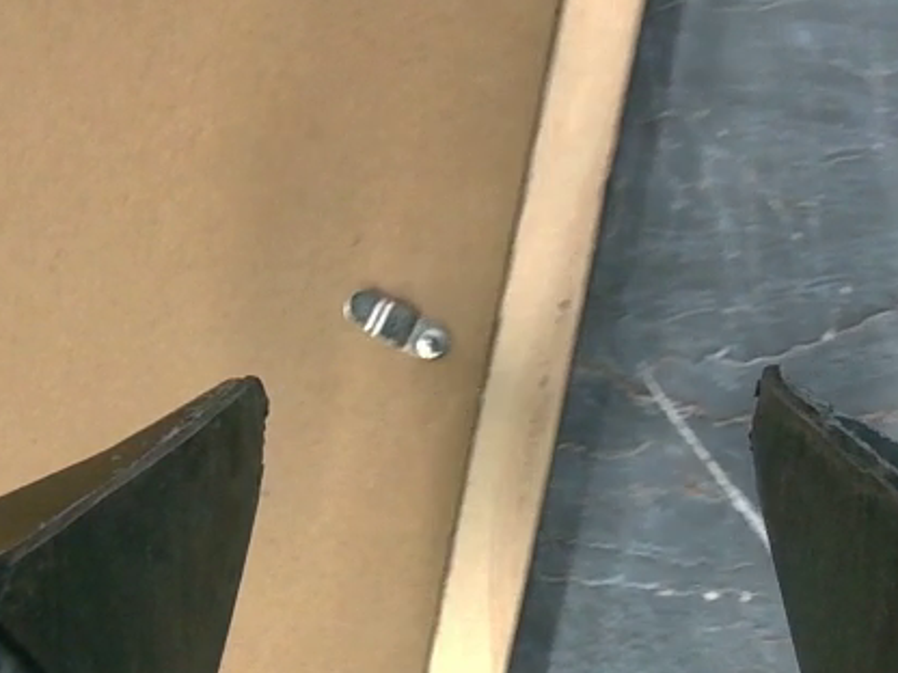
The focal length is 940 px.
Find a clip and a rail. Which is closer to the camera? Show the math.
Clip: pixel (396, 322), depth ~ 20.5 cm
Rail: pixel (555, 246), depth ~ 18.0 cm
Depths: 18.0 < 20.5
Closer: rail
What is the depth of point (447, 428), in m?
0.204
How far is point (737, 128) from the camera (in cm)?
19.7
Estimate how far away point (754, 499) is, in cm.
19.6
